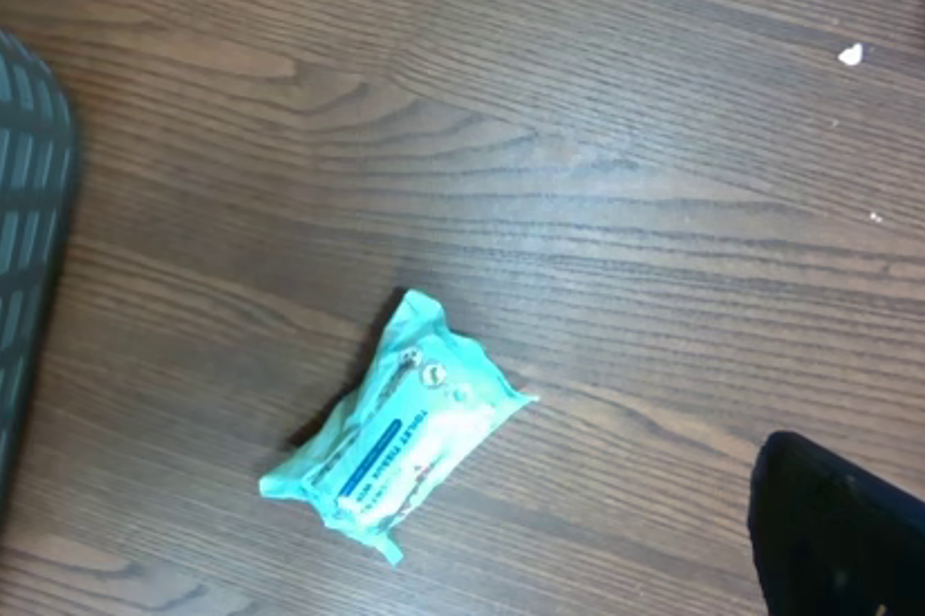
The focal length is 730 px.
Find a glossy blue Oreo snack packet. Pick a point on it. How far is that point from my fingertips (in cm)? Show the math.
Where the fingertips would meet: at (351, 473), depth ≈ 9.5 cm
Glossy blue Oreo snack packet: at (433, 399), depth ≈ 35.3 cm
Forward = object depth - fingertip depth = 35.3 - 9.5 = 25.8 cm
Right of the fingertips ≈ 3.7 cm
Down from the fingertips ≈ 5.6 cm
Distance = √(forward² + right² + down²) = √(25.8² + 3.7² + 5.6²) = 26.7 cm
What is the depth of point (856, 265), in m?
0.376
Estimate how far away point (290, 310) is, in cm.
39.0
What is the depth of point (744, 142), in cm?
37.8
